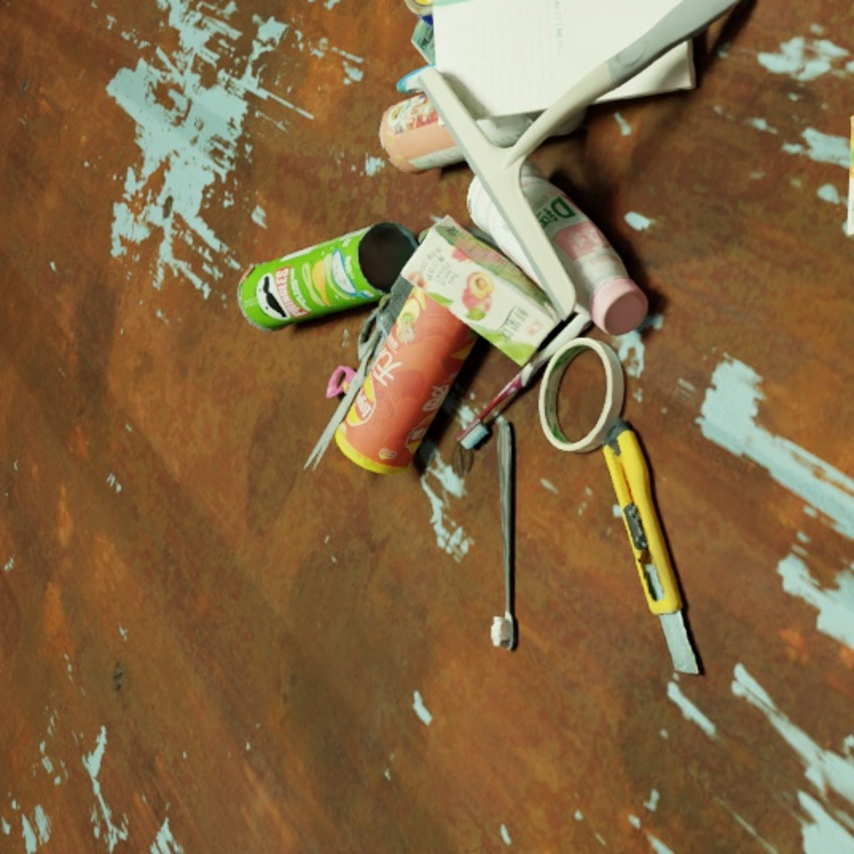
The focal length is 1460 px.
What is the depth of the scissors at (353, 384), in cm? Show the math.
Opposite edges: (383, 311), (312, 469)
Real span across the view ≈ 15.6 cm
Span in the image = √((383 - 312)² + (469 - 311)²) = 173 px
Distance = focal length × real span / span in the image = 1460 × 15.6 / 173 = 131.7 cm
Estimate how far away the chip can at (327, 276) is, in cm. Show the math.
Opposite edges: (240, 309), (416, 248)
Real span across the view ≈ 17.9 cm
Span in the image = √((416 - 240)² + (309 - 248)²) = 186 px
Distance = focal length × real span / span in the image = 1460 × 17.9 / 186 = 140.5 cm
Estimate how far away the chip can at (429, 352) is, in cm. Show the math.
Opposite edges: (489, 244), (356, 465)
Real span across the view ≈ 21.7 cm
Span in the image = √((489 - 356)² + (465 - 244)²) = 258 px
Distance = focal length × real span / span in the image = 1460 × 21.7 / 258 = 122.8 cm
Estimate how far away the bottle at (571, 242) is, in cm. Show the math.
Opposite edges: (473, 177), (629, 333)
Real span across the view ≈ 16.9 cm
Span in the image = √((629 - 473)² + (333 - 177)²) = 221 px
Distance = focal length × real span / span in the image = 1460 × 16.9 / 221 = 111.6 cm
